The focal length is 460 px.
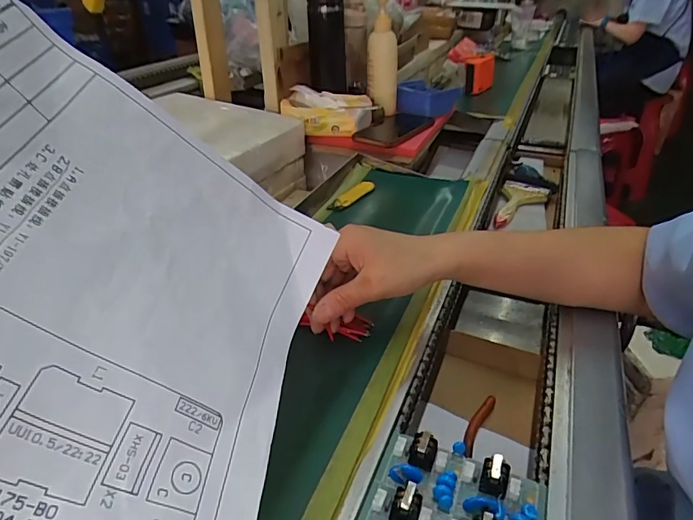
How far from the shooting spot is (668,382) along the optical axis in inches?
27.18

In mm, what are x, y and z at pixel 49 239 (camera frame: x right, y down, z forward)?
(-102, -7, 157)

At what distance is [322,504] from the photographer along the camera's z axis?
26.5cm

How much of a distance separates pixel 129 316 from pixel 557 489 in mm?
265

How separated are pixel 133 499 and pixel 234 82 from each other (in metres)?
1.309

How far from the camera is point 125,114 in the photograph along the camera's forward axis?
0.633 feet

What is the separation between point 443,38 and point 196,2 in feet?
4.214

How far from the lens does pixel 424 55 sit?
4.982ft

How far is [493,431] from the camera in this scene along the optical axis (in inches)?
17.32

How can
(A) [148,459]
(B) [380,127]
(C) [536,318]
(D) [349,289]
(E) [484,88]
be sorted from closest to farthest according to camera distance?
(A) [148,459]
(D) [349,289]
(C) [536,318]
(B) [380,127]
(E) [484,88]

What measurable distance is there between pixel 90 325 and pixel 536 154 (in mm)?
1052

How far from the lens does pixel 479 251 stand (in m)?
0.363

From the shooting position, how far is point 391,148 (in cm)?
73.2

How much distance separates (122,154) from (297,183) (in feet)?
2.026

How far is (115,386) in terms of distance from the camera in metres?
0.156

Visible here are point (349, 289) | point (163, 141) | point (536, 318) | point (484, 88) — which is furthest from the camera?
point (484, 88)

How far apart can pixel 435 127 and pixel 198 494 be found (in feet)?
2.557

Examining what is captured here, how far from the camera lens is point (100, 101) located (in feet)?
0.617

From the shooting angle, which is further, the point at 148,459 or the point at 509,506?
the point at 509,506

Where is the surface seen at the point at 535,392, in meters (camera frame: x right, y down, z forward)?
(0.195, 0.136, 0.471)

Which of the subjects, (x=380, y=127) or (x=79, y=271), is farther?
(x=380, y=127)

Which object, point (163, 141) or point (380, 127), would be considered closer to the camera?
point (163, 141)

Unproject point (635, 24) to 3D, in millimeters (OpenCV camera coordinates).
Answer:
(1399, -1142, 2214)
